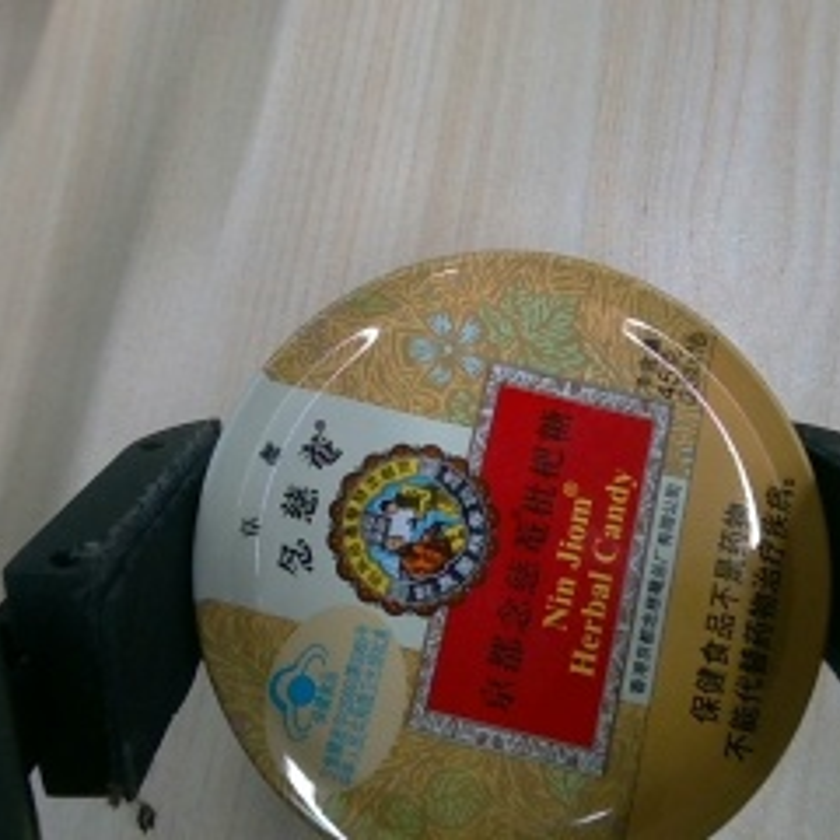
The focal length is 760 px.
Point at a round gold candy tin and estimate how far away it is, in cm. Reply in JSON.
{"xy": [509, 551], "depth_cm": 7.8}
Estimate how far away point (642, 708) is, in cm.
7.6
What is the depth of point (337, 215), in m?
0.138
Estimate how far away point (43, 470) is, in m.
0.126
